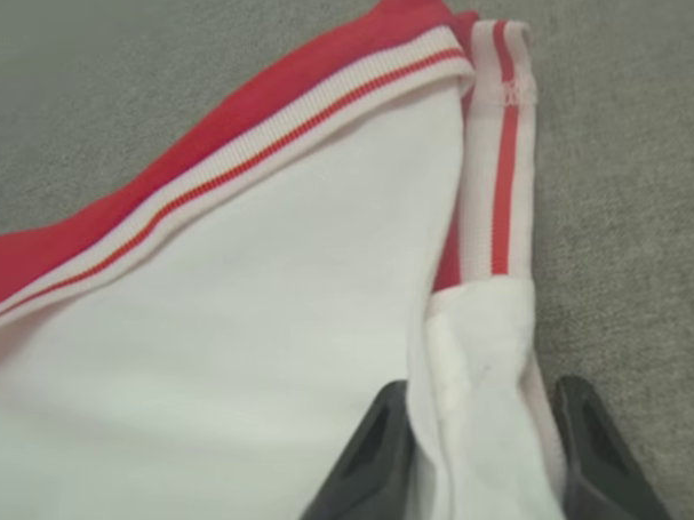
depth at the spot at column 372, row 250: 10.6 cm
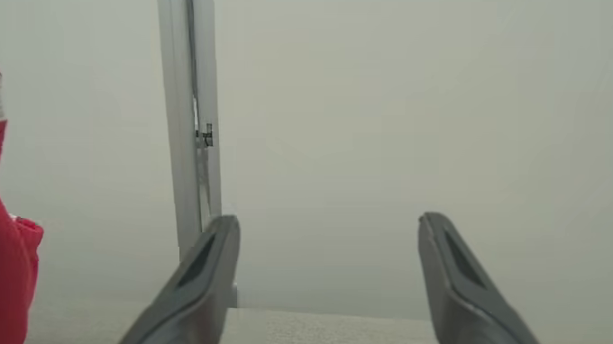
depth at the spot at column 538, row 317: 69.5 cm
